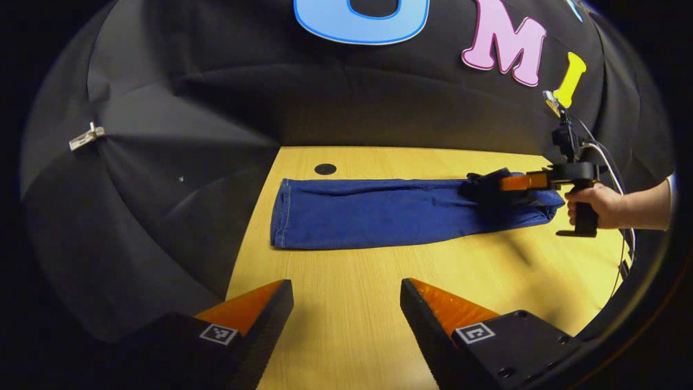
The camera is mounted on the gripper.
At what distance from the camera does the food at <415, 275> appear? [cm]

not in the image

How far away does the surface at <287, 149> sit from the point where this was shot? [cm]

56.6

the surface at <303, 118> further than 33 cm from cam

yep

The wooden table at <346, 345> vs the surface at <491, 253>, which is nearer the lens?

wooden table at <346, 345>

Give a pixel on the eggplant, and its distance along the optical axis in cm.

not found

